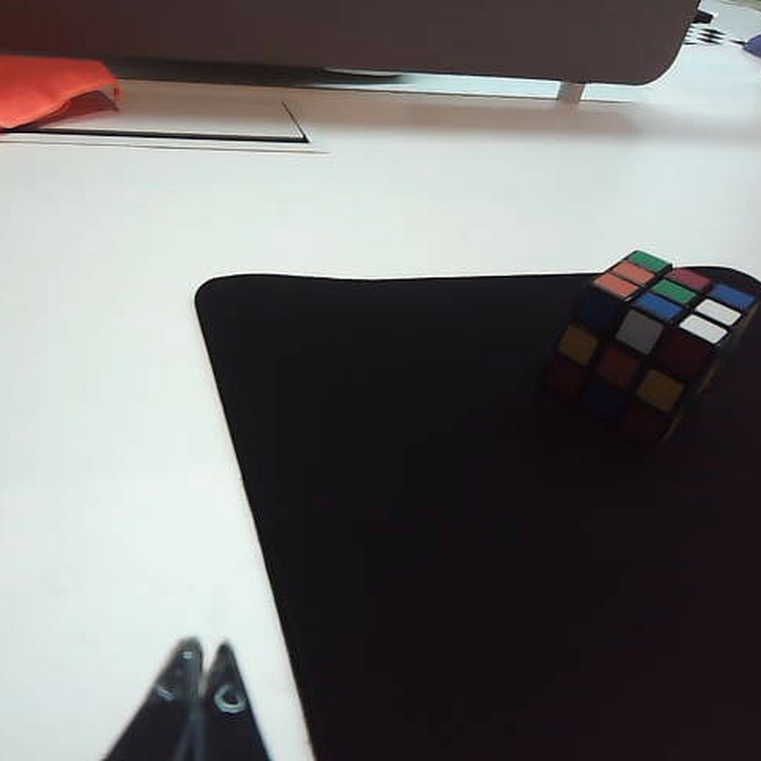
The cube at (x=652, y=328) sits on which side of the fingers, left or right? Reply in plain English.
Right!
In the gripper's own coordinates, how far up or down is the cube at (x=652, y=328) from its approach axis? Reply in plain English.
You'd move 4.5 cm down.
